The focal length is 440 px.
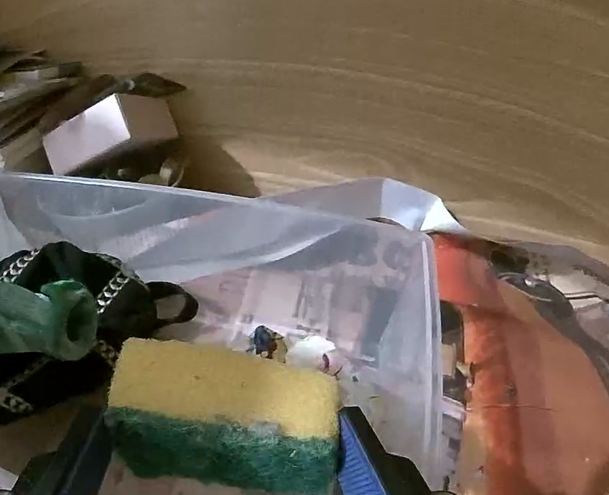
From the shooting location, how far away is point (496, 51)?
9.73 inches

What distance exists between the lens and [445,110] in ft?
0.915

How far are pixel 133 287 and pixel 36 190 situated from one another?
8.5cm

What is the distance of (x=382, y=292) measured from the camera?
0.243 metres

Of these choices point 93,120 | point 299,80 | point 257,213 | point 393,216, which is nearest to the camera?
point 257,213

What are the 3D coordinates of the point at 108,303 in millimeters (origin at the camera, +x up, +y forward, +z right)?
(-27, 206, -98)

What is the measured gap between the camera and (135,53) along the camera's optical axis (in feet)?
0.982

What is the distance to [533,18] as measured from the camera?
0.744ft

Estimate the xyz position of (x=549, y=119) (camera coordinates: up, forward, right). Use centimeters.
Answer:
(9.0, 26.0, 16.8)

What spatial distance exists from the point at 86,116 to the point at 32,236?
0.090 m

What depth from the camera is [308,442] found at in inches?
3.99

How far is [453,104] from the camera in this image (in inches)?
10.82

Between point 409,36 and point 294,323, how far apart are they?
19.4cm

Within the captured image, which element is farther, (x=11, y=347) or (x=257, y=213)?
(x=257, y=213)

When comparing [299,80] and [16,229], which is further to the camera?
[299,80]

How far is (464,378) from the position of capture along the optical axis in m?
0.226

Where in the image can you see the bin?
[303, 264]

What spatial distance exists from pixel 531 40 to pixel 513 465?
0.244 m
